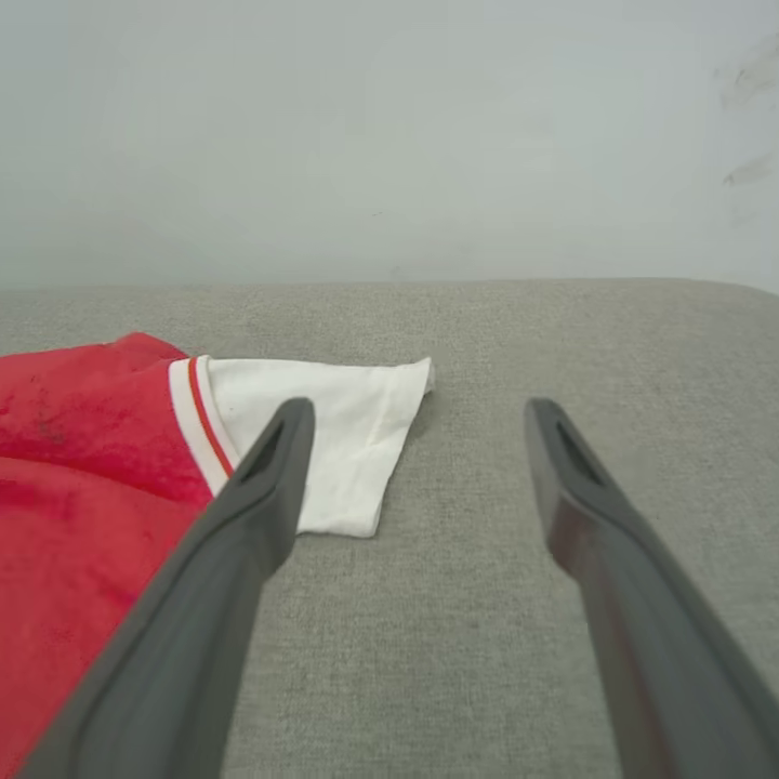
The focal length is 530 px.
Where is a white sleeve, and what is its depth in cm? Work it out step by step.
Position in the image: (364, 398)
Endpoints: (318, 364), (319, 532)
Apparent size = sqrt((319 - 318)^2 + (532 - 364)^2) = 168 px
True size: about 7.6 cm
Distance = focal length * true size / apparent size = 530 * 7.6 / 168 = 24.0 cm
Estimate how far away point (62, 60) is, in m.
0.45
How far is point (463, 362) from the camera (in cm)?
30.5
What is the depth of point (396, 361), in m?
0.30
